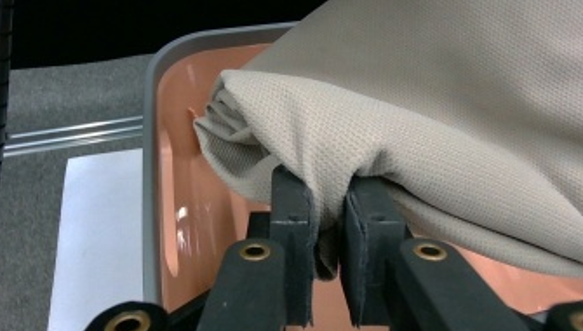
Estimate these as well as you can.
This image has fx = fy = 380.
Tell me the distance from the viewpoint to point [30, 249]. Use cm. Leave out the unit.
90.3

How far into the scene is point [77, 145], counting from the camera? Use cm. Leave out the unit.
110.0

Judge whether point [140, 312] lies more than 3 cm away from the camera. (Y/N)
Y

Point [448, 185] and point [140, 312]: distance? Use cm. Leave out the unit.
7.6

